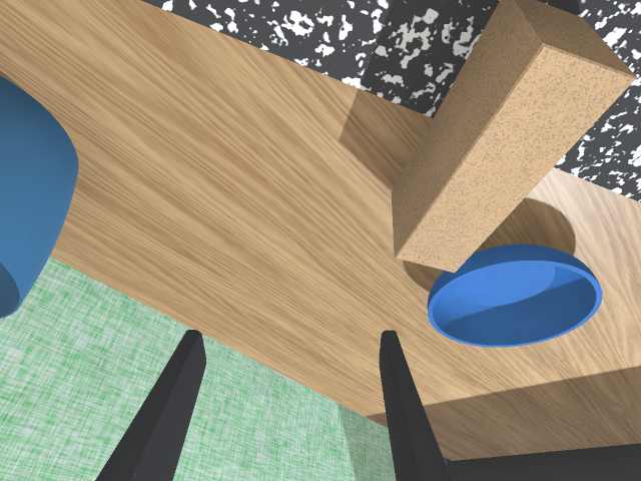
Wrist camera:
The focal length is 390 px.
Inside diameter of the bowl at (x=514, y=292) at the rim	12.2 cm
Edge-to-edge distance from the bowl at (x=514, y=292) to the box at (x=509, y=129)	3.5 cm
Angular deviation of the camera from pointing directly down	49°
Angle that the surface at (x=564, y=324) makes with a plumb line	7°
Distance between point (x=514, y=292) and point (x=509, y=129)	22.1 cm
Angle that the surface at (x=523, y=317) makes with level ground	45°
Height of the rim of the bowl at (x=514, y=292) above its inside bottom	3.0 cm
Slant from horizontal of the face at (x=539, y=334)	83°
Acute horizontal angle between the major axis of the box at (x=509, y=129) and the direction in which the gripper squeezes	74°
